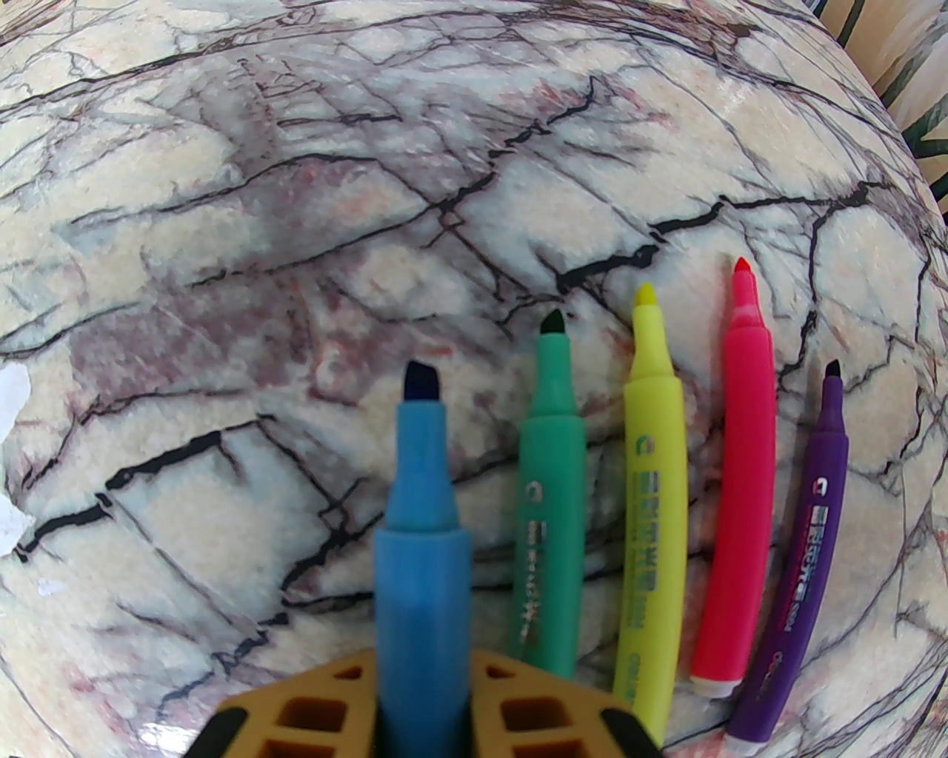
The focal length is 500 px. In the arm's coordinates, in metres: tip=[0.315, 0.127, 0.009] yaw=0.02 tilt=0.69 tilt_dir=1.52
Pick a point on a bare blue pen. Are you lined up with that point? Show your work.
Bare blue pen: at (422, 577)
Going straight down, the gripper lands at: (437, 630)
Offset right in the image ~ -0.004 m
Offset up in the image ~ 0.017 m
Image right, in the arm's axes = (cos(yaw), sin(yaw)) = (cos(0.02), sin(0.02)) = (1.000, 0.020)
Image up, in the arm's axes = (-sin(yaw), cos(yaw)) = (-0.020, 1.000)
Move = offset right * image right + offset up * image up = -0.004 * (1.000, 0.020) + 0.017 * (-0.020, 1.000) = (-0.004, 0.017) m
Goal = tip + move = (0.315, 0.127) + (-0.004, 0.017) = (0.311, 0.144) m
Length of the move = sqrt((-0.004)**2 + 0.017**2) = 0.017 m
Lined up (within 0.02 m)? 0.017 < 0.02, so yes
